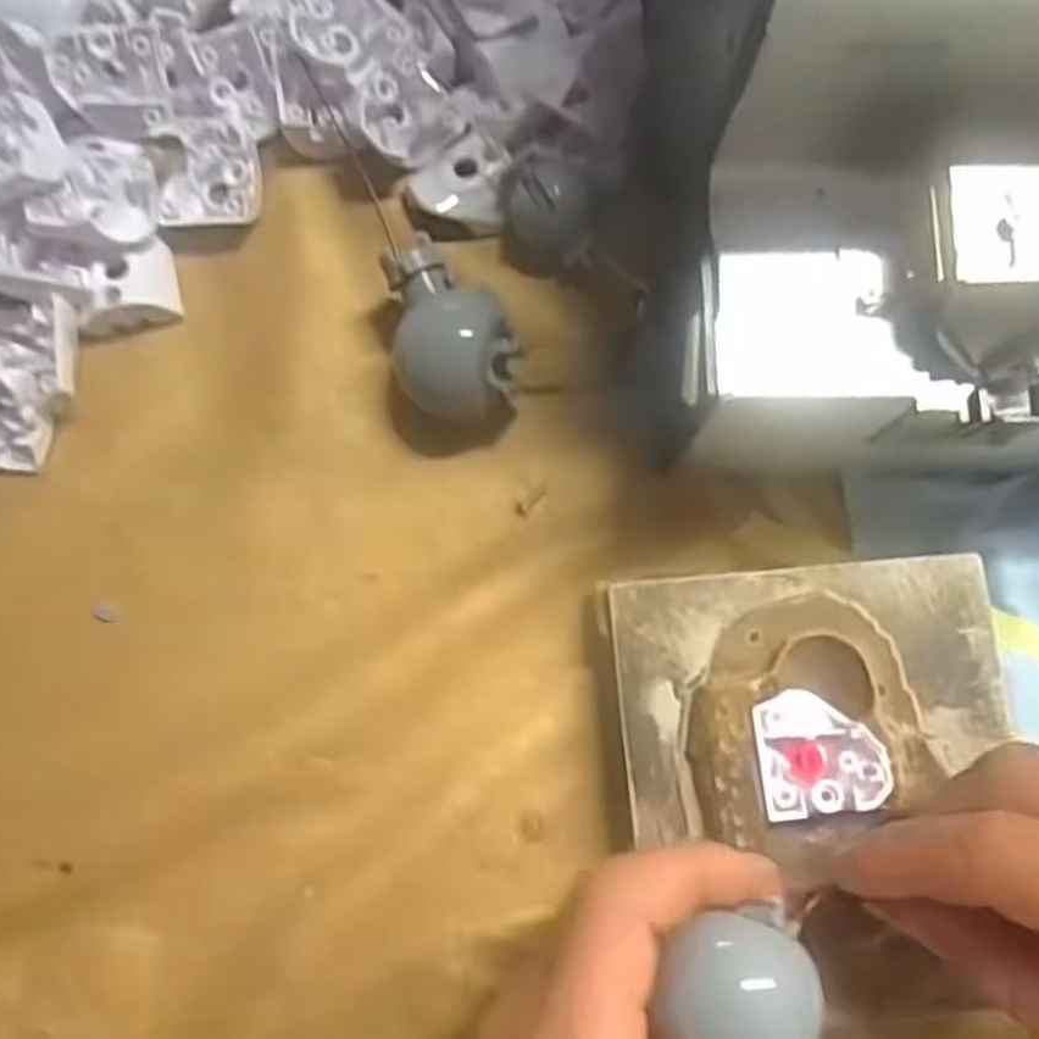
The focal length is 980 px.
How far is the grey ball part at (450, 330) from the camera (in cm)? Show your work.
Edge pixels: (423, 236), (442, 422)
Real size ≈ 5.5 cm
Apparent size = √((442 - 423)² + (422 - 236)²) = 187 px
Depth = focal length × real size / apparent size = 980 × 5.5 / 187 = 28.8 cm
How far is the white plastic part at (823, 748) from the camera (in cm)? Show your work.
Edge pixels: (756, 756), (889, 756)
Real size ≈ 3.5 cm
Apparent size = 889 - 756 = 133 px
Depth = focal length × real size / apparent size = 980 × 3.5 / 133 = 25.8 cm
